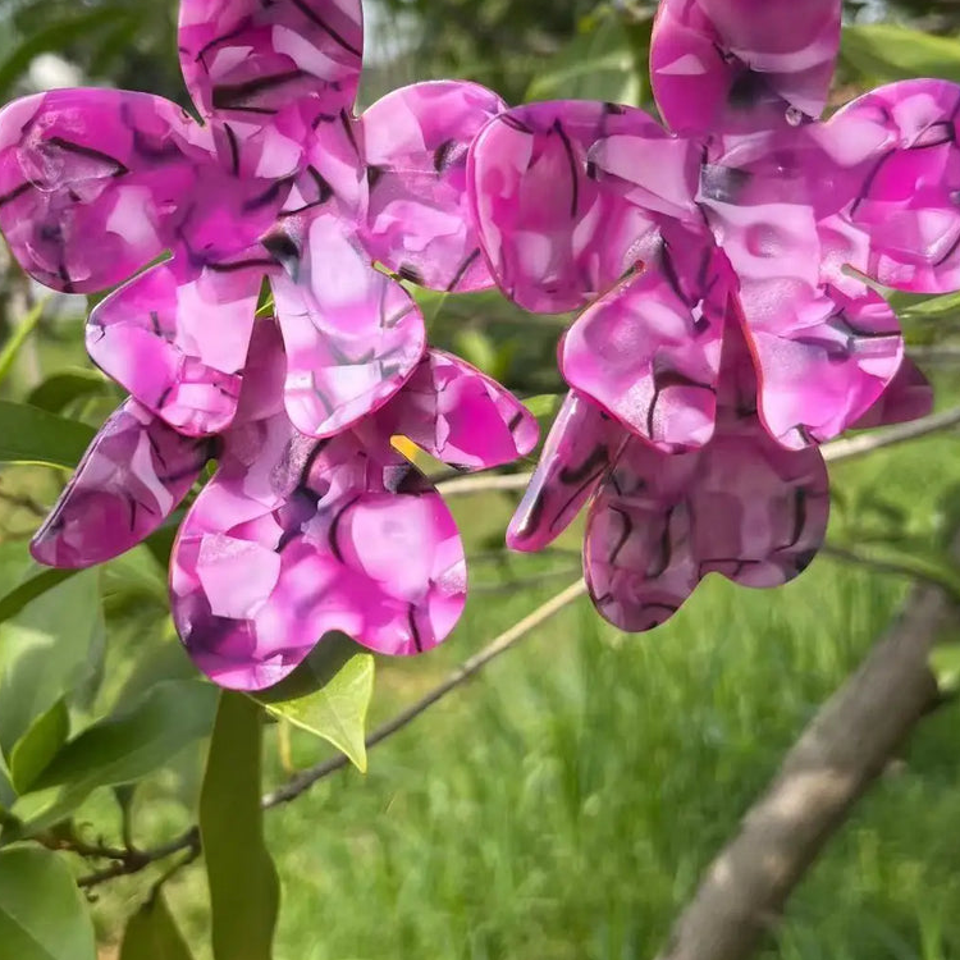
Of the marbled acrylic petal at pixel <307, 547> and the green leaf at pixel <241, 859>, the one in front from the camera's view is the marbled acrylic petal.
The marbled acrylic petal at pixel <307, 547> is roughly 2.9 cm across.
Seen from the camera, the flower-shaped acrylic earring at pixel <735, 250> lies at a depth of 18.4 cm.
